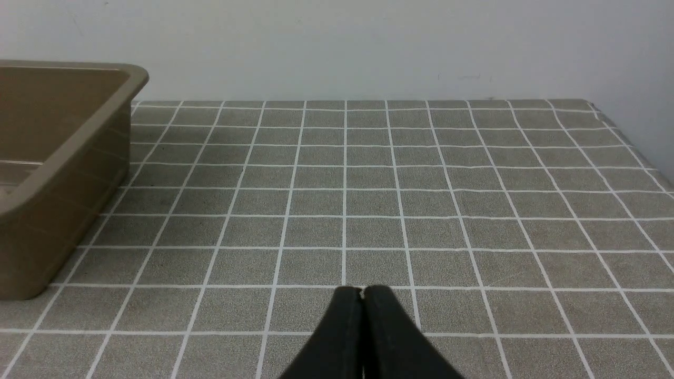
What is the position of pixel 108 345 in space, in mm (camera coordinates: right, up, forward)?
(-144, -89, 289)

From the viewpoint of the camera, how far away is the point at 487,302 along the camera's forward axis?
1.040ft

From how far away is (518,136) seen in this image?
50.0 cm

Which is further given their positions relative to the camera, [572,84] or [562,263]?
[572,84]

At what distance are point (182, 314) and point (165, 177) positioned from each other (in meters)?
0.171

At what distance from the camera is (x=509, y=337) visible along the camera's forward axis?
294mm

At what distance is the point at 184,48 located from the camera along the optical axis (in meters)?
0.548

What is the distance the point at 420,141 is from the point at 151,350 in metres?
0.320

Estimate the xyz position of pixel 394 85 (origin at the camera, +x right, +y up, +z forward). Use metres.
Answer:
(0.057, 0.136, 0.575)

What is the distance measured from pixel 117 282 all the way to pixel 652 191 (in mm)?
438

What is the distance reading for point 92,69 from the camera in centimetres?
41.2

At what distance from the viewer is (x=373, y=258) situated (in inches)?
13.79

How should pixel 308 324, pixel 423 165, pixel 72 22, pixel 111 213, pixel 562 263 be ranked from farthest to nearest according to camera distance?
pixel 72 22, pixel 423 165, pixel 111 213, pixel 562 263, pixel 308 324

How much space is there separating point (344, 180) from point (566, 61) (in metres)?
0.318

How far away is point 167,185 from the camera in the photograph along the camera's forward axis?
42.8 centimetres

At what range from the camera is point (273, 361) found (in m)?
0.280

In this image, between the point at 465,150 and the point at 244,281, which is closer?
the point at 244,281

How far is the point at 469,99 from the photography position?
0.583m

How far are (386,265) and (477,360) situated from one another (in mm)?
92

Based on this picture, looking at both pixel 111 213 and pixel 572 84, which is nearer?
pixel 111 213

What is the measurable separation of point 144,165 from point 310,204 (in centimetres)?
17.3

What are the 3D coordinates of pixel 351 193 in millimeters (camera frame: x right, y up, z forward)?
(4, 4, 417)

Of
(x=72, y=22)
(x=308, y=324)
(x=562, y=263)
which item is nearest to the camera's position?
(x=308, y=324)
